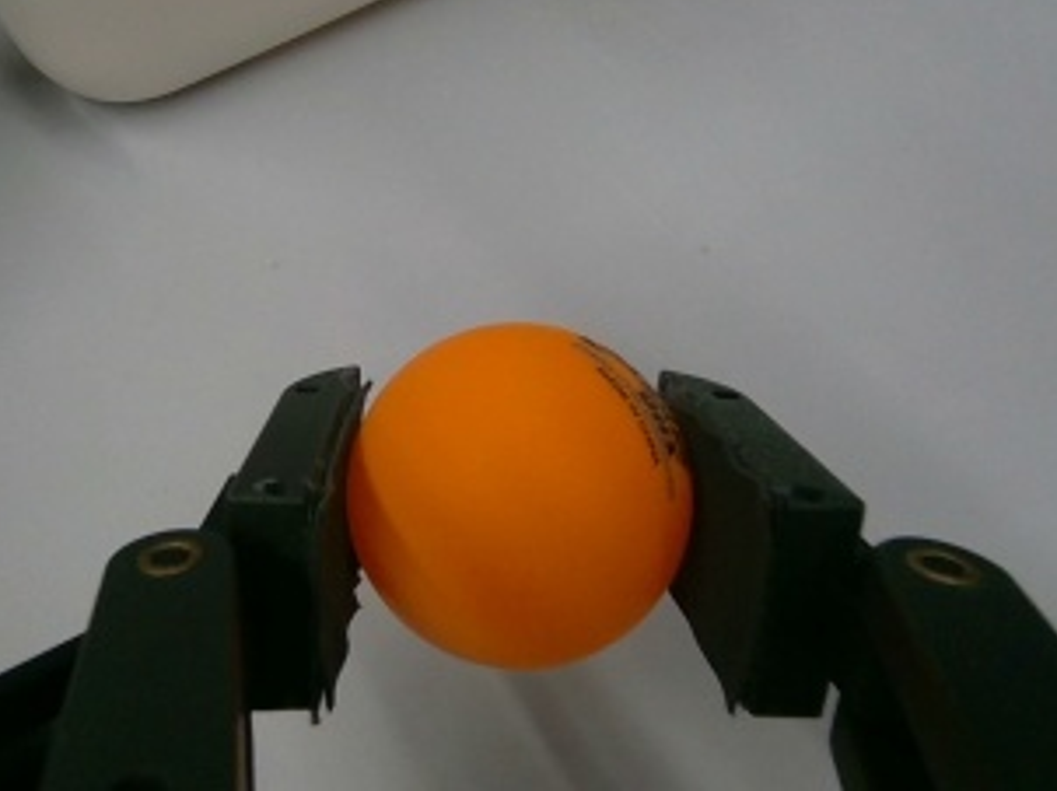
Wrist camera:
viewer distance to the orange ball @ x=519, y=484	7 cm.
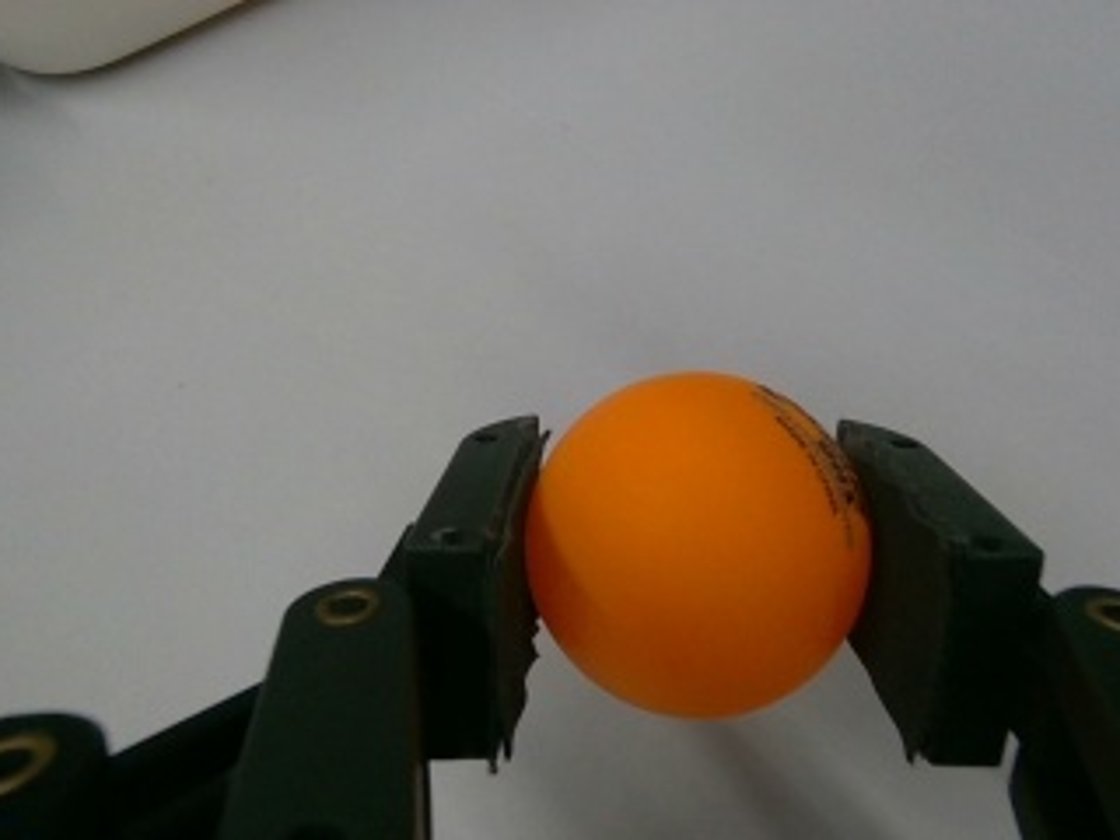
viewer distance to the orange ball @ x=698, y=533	7 cm.
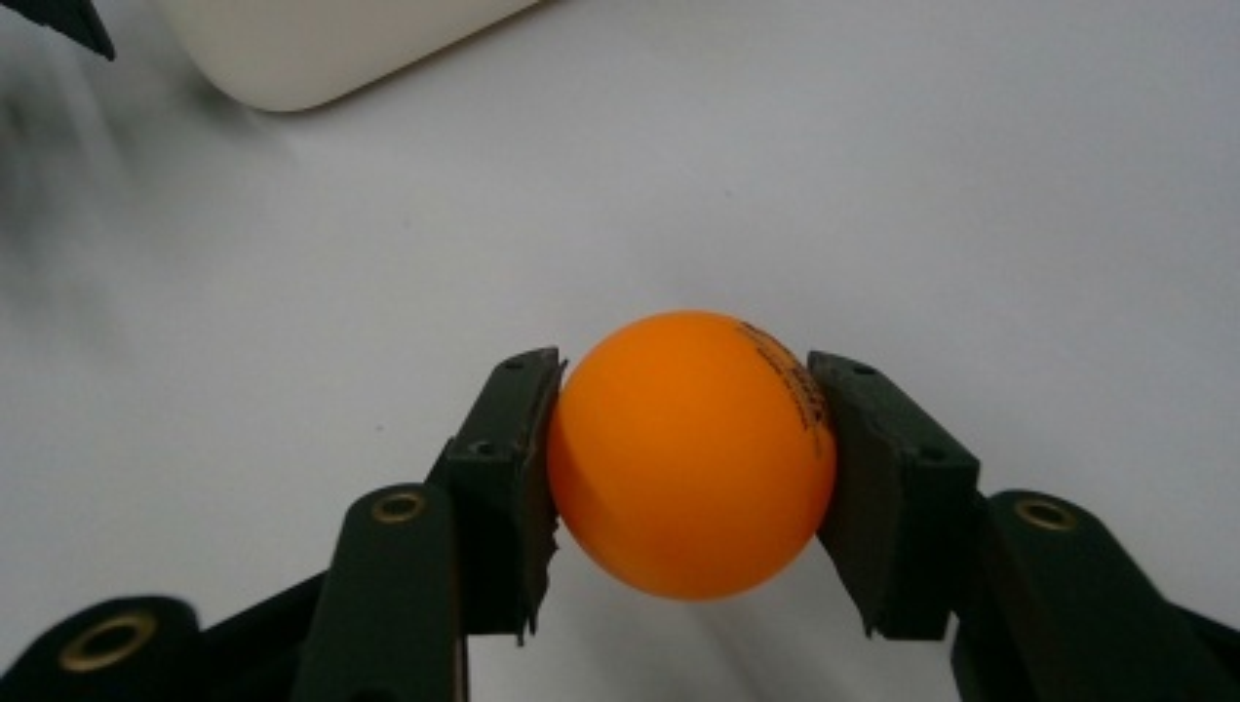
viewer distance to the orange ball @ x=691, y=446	7 cm.
